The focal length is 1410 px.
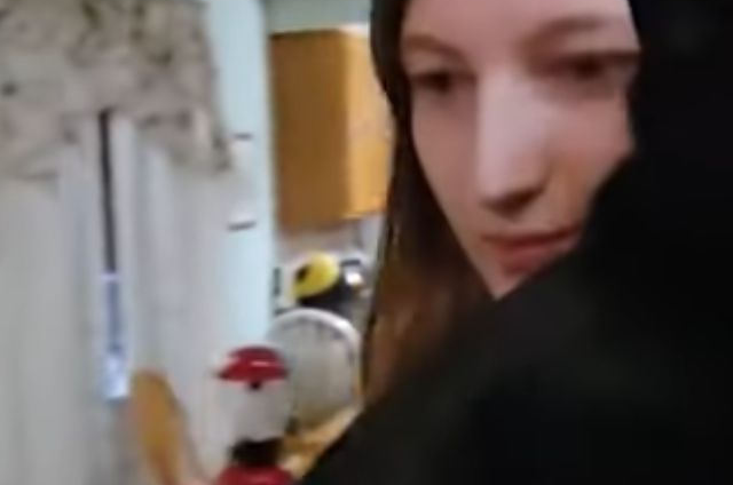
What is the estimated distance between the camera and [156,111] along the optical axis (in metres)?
3.30

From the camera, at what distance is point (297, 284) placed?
3.14 meters

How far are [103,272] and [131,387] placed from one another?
0.39 metres

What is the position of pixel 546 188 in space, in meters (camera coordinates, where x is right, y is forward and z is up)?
(0.06, 0.48, 0.02)

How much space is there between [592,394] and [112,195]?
2.87m

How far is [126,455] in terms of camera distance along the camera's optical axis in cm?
307

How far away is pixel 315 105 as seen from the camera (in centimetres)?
429

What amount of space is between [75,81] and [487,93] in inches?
103

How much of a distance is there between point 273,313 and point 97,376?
1021mm

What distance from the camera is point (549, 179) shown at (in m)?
0.48

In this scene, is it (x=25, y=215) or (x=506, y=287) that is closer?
(x=506, y=287)

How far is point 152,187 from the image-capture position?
3302 millimetres

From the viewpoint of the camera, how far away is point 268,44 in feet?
13.8

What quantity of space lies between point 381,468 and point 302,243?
157 inches

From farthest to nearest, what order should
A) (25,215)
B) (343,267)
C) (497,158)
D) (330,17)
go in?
(330,17) → (343,267) → (25,215) → (497,158)

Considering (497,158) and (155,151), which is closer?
(497,158)

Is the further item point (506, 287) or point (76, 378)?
point (76, 378)

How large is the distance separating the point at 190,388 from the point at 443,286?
2802 millimetres

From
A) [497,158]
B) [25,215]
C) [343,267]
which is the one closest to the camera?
[497,158]

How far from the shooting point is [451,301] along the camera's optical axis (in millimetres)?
594

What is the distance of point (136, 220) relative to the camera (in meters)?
3.25

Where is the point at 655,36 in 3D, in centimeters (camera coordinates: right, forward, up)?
(8, 38, 6)

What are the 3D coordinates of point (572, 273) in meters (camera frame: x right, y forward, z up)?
(0.06, 0.41, -0.01)
